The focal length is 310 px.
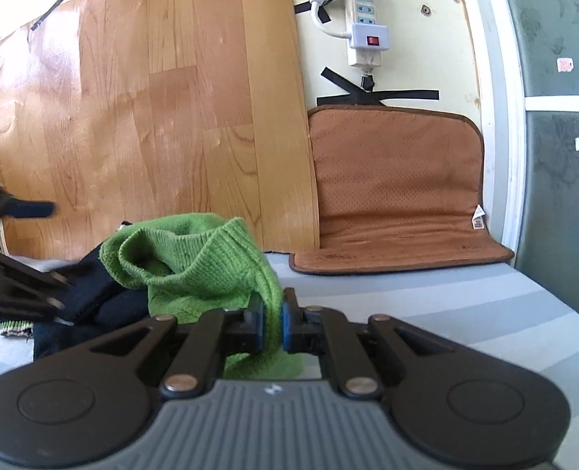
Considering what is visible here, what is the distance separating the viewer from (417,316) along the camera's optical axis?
11.43 inches

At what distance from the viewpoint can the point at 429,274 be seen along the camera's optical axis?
37.9 centimetres

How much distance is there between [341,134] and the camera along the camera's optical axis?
1.492 feet

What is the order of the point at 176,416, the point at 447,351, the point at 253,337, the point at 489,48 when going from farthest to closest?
the point at 489,48 > the point at 253,337 > the point at 447,351 > the point at 176,416

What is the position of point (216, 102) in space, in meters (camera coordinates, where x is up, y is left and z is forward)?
(0.220, 0.119, 0.452)

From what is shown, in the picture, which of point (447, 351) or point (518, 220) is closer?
point (447, 351)

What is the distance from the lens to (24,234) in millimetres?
520

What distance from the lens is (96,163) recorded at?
478 mm

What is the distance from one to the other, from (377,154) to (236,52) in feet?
0.953

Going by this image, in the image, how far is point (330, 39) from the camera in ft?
1.371

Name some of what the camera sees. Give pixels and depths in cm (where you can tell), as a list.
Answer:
- dark frosted glass panel [561, 206]
- small white tag [477, 219]: 48.2 cm
- brown perforated leather-like mat [397, 189]: 47.1 cm

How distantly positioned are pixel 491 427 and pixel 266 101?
0.486 metres

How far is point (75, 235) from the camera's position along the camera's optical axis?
0.524 m

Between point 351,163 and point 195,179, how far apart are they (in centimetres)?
26.3

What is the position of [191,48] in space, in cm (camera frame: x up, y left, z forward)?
(32.0, 16.6, 42.2)

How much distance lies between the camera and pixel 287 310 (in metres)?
0.105

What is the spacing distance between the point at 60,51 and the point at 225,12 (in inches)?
14.21

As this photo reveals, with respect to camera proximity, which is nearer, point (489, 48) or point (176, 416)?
point (176, 416)
